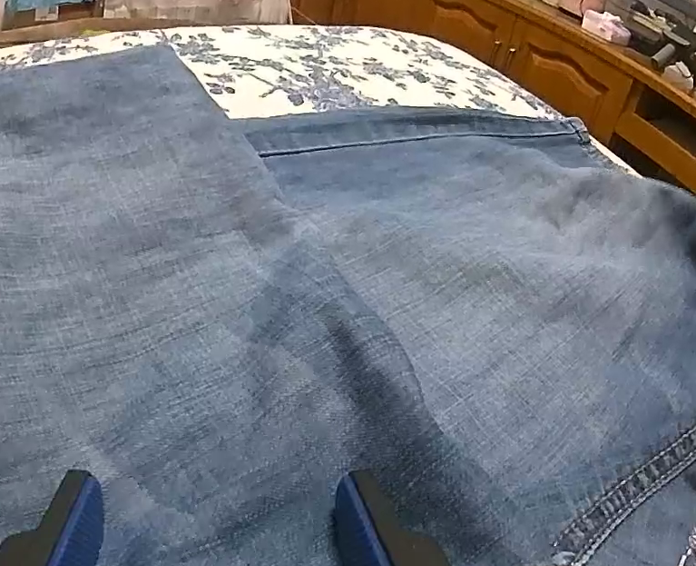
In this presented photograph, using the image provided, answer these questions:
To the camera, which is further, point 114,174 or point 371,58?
point 371,58

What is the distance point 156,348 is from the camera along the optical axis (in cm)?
13.6

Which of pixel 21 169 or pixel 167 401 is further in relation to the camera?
pixel 21 169

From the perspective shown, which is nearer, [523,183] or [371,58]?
[523,183]

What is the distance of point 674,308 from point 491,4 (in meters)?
1.44

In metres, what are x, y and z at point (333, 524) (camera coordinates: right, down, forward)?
(-0.002, 0.052, 0.114)

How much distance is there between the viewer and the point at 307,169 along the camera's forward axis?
23.5cm

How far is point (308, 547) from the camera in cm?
10.9

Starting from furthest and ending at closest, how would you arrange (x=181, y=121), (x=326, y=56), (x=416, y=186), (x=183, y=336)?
1. (x=326, y=56)
2. (x=416, y=186)
3. (x=181, y=121)
4. (x=183, y=336)

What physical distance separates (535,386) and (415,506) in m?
0.07

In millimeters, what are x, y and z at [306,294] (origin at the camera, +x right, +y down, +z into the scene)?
(-12, 3, 161)

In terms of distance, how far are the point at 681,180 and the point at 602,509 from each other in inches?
48.69

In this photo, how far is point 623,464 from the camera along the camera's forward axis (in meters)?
0.16

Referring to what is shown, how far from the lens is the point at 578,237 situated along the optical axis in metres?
0.26

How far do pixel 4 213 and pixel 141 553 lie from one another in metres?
0.10

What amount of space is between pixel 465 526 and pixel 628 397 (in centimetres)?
10.4

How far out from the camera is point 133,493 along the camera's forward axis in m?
0.11

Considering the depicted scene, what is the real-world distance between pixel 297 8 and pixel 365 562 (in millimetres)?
2398

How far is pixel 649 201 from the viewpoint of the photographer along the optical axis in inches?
11.28

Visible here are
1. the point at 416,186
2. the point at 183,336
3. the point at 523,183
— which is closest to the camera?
the point at 183,336

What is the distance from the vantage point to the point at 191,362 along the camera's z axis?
0.445 feet

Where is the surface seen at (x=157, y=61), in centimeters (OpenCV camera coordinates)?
(-6.7, -8.5, 19.1)

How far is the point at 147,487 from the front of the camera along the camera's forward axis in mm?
108
